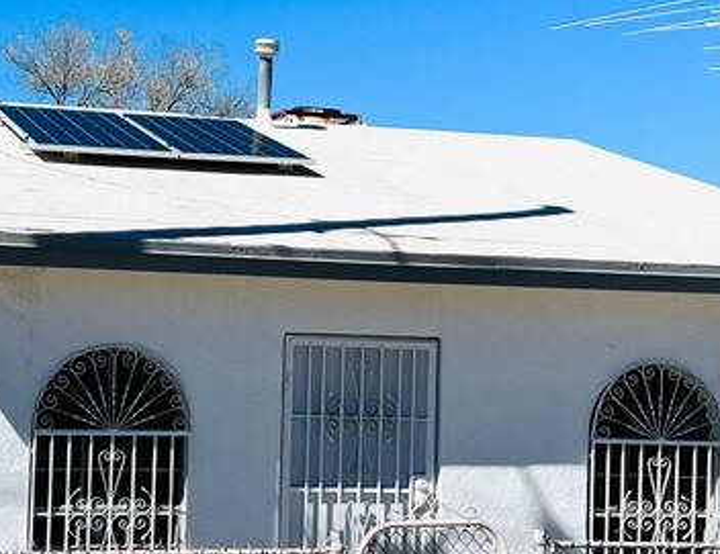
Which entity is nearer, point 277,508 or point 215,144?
point 277,508

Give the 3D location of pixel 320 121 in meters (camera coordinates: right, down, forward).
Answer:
(-0.36, -1.41, 15.35)

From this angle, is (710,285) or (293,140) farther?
(293,140)

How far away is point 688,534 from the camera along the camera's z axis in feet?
34.8

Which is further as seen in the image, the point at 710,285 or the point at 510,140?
the point at 510,140

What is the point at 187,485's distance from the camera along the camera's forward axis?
31.7 feet

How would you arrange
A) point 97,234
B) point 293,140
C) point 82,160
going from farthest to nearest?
point 293,140, point 82,160, point 97,234

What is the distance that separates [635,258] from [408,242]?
56.0 inches

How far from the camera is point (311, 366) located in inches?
395

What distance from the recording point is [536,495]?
33.8 ft

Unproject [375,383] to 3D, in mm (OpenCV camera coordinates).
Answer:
(93, 640, 10121)

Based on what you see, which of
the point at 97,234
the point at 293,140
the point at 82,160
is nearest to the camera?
the point at 97,234

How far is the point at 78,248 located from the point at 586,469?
3.52 m

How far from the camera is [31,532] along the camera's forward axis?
9369mm

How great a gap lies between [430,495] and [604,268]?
1717mm

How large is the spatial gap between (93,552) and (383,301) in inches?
91.7

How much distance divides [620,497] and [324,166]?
365cm

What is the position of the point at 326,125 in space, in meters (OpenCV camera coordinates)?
(-0.30, -1.35, 15.05)

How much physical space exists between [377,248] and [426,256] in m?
0.29

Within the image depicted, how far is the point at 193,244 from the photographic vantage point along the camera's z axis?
9170mm

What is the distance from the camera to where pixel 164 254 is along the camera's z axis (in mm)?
9069

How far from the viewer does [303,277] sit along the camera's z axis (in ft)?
31.0

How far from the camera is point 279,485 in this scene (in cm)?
989
